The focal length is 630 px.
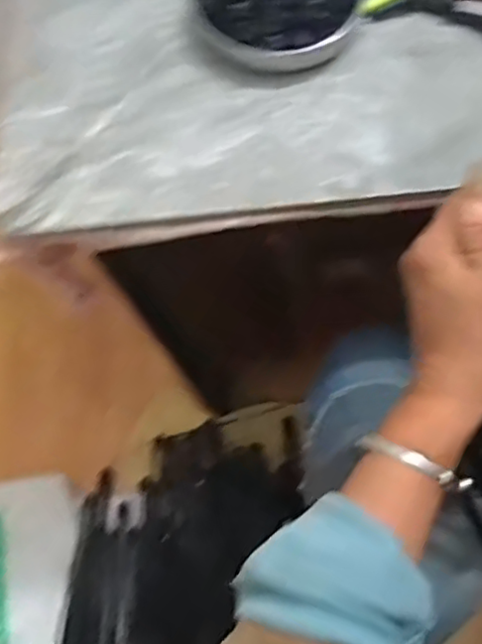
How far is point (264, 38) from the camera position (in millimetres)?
482

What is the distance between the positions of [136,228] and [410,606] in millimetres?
303

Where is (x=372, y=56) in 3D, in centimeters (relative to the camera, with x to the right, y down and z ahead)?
(10.9, -22.1, 49.0)

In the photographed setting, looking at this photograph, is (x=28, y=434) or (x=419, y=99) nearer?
(x=419, y=99)

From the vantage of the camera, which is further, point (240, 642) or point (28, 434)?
point (28, 434)

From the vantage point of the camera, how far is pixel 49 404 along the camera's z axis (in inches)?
52.25

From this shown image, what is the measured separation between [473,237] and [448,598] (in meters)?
0.30

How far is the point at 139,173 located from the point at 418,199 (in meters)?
0.21

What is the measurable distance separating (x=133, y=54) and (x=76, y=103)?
0.211 ft

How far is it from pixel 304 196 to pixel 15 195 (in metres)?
0.21

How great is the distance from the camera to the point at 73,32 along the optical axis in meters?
0.56

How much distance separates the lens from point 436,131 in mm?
453

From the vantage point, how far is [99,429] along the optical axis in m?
1.26

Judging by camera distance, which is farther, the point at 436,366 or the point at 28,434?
the point at 28,434

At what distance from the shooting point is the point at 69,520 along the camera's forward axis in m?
1.23

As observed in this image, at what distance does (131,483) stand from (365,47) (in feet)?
2.98

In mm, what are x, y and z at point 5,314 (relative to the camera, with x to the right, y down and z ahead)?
(-457, -26, 1373)

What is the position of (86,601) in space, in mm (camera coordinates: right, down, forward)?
(-238, 451, 1134)

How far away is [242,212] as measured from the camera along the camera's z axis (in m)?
0.45

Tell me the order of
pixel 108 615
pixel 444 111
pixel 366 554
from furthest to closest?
1. pixel 108 615
2. pixel 444 111
3. pixel 366 554

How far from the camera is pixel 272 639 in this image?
0.984ft

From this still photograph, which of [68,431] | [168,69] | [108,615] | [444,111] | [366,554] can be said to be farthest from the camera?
[68,431]

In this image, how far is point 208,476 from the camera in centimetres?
109.9
